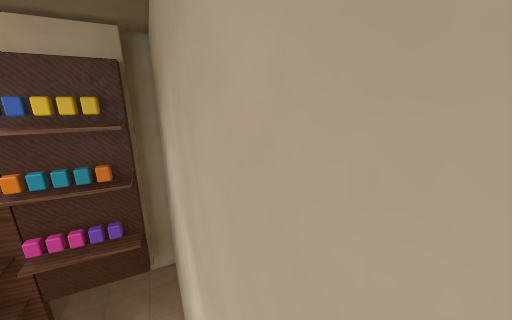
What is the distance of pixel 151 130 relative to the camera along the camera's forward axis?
261.6 centimetres

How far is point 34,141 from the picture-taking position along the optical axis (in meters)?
1.709

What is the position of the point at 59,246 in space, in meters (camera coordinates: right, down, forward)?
(-1.609, 0.708, 1.784)

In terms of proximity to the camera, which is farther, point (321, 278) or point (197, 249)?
point (197, 249)

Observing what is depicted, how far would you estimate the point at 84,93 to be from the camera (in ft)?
5.793

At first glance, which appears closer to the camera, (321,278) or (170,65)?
(321,278)

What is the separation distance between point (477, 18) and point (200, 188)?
497mm

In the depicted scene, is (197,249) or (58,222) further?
(58,222)

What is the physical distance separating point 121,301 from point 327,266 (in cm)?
338.5

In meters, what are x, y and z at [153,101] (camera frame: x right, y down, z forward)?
(-1.198, -0.684, 2.546)

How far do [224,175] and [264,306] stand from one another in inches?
6.49

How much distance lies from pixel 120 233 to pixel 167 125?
1298 millimetres

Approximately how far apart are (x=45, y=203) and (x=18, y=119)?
0.702m

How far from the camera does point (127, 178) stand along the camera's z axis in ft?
6.560

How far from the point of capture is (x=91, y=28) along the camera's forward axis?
1839mm

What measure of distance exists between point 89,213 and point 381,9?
2544 millimetres

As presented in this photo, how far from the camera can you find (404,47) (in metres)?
0.079

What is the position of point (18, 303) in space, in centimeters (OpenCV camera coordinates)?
(-211.2, 127.6, 193.7)

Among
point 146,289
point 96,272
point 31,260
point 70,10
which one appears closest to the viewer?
point 70,10

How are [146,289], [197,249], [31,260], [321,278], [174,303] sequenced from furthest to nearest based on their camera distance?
[146,289] → [174,303] → [31,260] → [197,249] → [321,278]

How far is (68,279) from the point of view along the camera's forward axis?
2.069 meters

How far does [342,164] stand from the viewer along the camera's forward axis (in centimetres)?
11.2

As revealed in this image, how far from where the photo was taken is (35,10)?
1.719m
